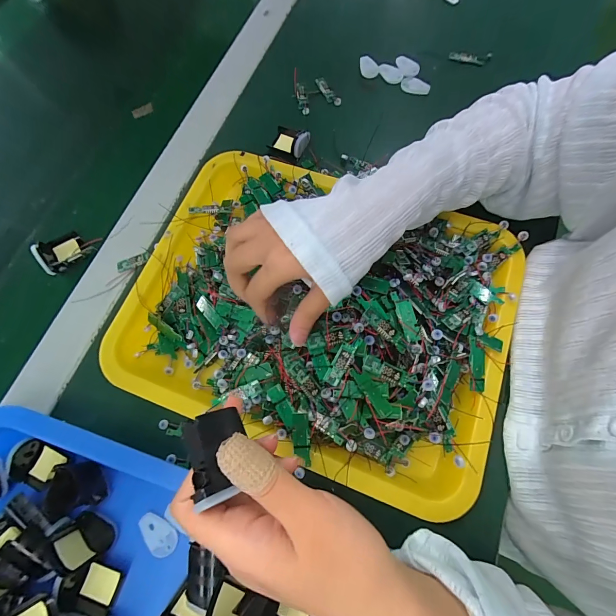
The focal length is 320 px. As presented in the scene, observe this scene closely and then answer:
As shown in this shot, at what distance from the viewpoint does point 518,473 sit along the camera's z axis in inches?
10.32

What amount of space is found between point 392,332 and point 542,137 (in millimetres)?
191

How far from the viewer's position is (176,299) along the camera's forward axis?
304mm

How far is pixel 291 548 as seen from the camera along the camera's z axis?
0.139 m

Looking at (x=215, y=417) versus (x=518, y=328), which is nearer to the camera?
(x=215, y=417)

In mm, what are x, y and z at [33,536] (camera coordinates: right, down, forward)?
(-200, 166, 236)

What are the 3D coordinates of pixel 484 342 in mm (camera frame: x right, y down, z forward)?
(147, 28, 269)

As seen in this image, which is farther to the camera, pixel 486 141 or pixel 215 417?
pixel 486 141

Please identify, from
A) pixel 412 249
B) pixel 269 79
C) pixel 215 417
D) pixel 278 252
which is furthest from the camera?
pixel 269 79

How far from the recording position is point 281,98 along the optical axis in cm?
41.0

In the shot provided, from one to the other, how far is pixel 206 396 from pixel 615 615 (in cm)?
29.9

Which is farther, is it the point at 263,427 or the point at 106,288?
the point at 106,288

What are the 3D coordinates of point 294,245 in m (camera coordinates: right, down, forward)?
(-0.009, -0.040, 0.208)

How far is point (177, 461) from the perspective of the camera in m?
0.283

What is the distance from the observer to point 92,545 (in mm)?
257

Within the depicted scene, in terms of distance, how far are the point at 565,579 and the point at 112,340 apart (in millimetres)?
389

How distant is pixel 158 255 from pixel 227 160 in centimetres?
12.7

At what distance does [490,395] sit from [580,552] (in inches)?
4.42

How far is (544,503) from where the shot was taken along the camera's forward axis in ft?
0.813

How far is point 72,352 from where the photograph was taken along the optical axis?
1.023 ft

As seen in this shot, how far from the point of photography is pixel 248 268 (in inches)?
9.40

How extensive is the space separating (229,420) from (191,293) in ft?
0.557

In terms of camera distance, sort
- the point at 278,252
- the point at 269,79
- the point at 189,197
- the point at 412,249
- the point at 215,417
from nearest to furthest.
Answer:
the point at 215,417 < the point at 278,252 < the point at 412,249 < the point at 189,197 < the point at 269,79
